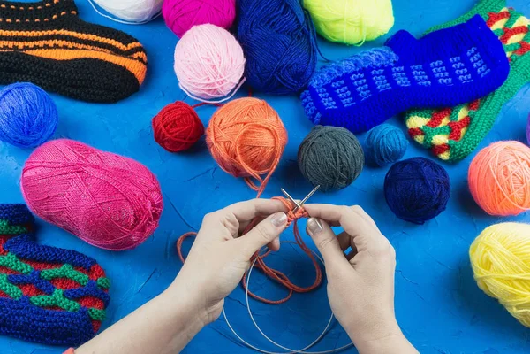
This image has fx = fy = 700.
Determine whether the knitted sock seen at (407,76) is located at a distance greater than 0.45 meters from the camera.
1: Yes
2: No
Answer: 1
distance camera the blue yarn ball seen at (417,189)
1: 0.334 meters
2: 0.715 meters
Answer: 2
What's the distance from my viewpoint to the orange yarn ball seen at (247,140)?
1: 1.415 meters
2: 0.186 meters
3: 0.366 meters
4: 0.720 meters
Answer: 4
how far between the blue yarn ball seen at (417,189) and the surface at (170,14)
1: 0.574 meters
2: 0.190 meters
3: 0.331 meters
Answer: 3
Tell me the distance from the camera to the dark gray yarn ball seen at (330,157).
1: 0.714 meters
2: 3.605 meters
3: 1.225 meters
4: 2.102 meters
Answer: 1
Find the distance between the surface at (320,118) and the camera.
1: 0.777 meters
2: 2.587 meters
3: 1.417 meters
Answer: 1
need distance the orange yarn ball seen at (247,140) to the knitted sock seen at (407,76)
1: 0.103 meters
2: 0.422 meters
3: 0.209 meters
4: 0.852 meters
Answer: 3
Along the viewing direction, how far away is the surface at (292,283)?
1: 1.349 meters
2: 4.501 meters
3: 2.464 meters
4: 0.739 meters
Answer: 4
